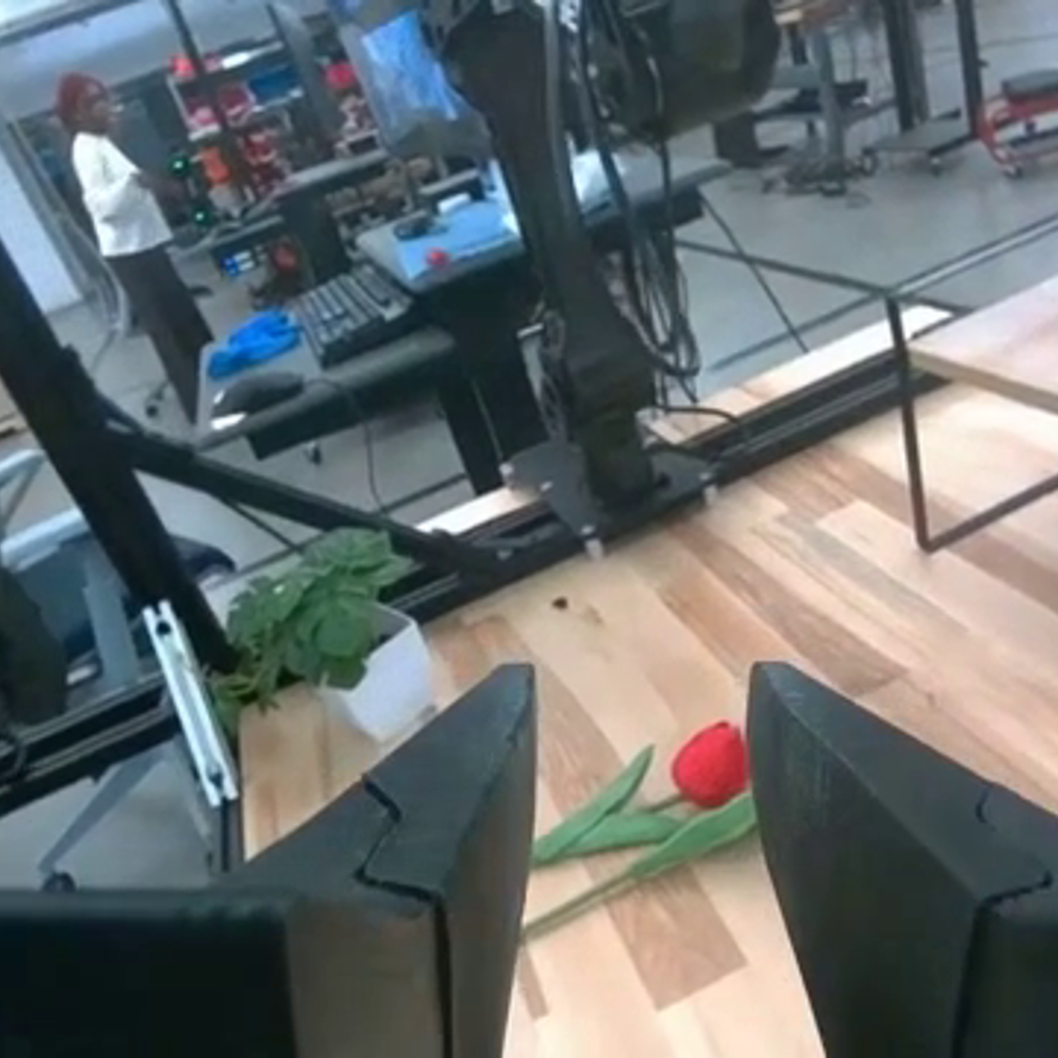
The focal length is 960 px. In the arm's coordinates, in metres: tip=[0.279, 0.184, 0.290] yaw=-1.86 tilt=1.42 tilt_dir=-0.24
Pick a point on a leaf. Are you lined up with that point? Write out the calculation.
Leaf: at (630, 780)
Where the gripper would land, going straight down: below the picture
Gap right in the picture ≈ -0.063 m
Gap up in the picture ≈ 0.315 m
Picture right, in the arm's axes = (cos(yaw), sin(yaw)) = (cos(-1.86), sin(-1.86)) = (-0.285, -0.958)
Picture up, in the arm's axes = (-sin(yaw), cos(yaw)) = (0.958, -0.285)
Move = gap right × picture right + gap up × picture up = -0.063 × (-0.285, -0.958) + 0.315 × (0.958, -0.285) = (0.320, -0.029) m
Goal = tip + move = (0.279, 0.184) + (0.320, -0.029) = (0.599, 0.155) m
Distance to move = √(0.320² + (-0.029)²) = 0.321 m
Lined up (within 0.02 m)? 0.321 ≥ 0.02, so no
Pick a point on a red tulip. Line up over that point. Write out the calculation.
Red tulip: at (709, 762)
Where the gripper would land, going straight down: below the picture
Gap right in the picture ≈ -0.016 m
Gap up in the picture ≈ 0.292 m
Picture right, in the arm's axes = (cos(yaw), sin(yaw)) = (cos(-1.86), sin(-1.86)) = (-0.285, -0.958)
Picture up, in the arm's axes = (-sin(yaw), cos(yaw)) = (0.958, -0.285)
Move = gap right × picture right + gap up × picture up = -0.016 × (-0.285, -0.958) + 0.292 × (0.958, -0.285) = (0.284, -0.068) m
Goal = tip + move = (0.279, 0.184) + (0.284, -0.068) = (0.563, 0.116) m
Distance to move = √(0.284² + (-0.068)²) = 0.292 m
Already lined up (within 0.02 m)? 0.292 ≥ 0.02, so no
